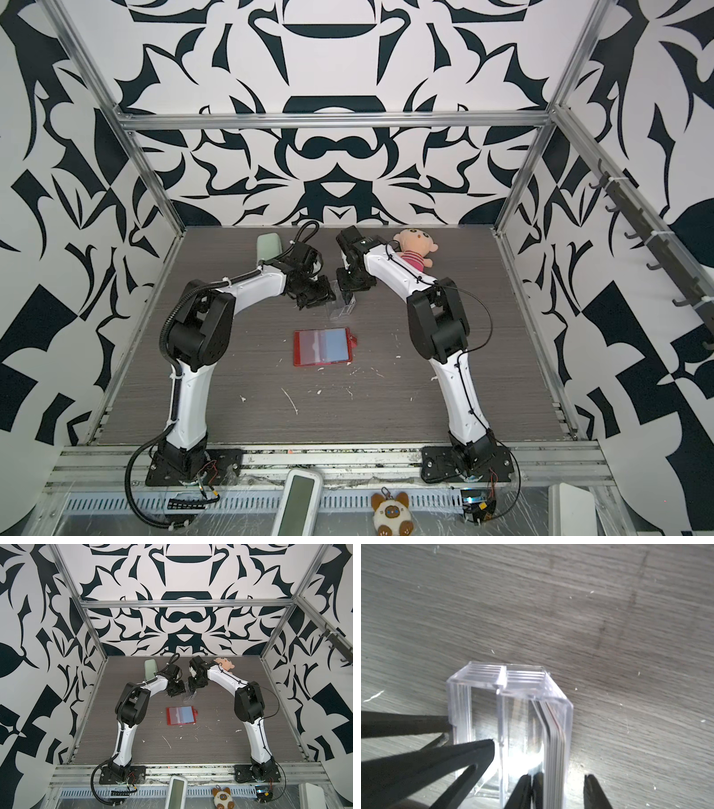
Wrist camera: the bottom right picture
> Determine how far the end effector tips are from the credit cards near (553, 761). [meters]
Estimated at 0.012 m.
